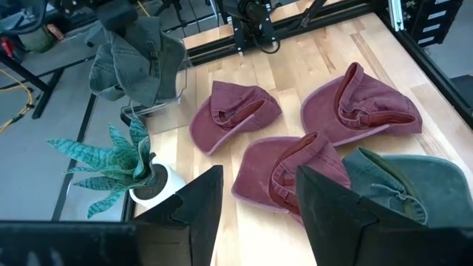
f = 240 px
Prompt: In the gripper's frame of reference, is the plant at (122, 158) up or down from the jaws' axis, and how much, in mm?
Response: It's 129 mm down.

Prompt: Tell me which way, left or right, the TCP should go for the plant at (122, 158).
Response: Pretty sure it's left.

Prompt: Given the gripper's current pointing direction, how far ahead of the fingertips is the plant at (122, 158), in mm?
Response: 289 mm in the pointing direction.

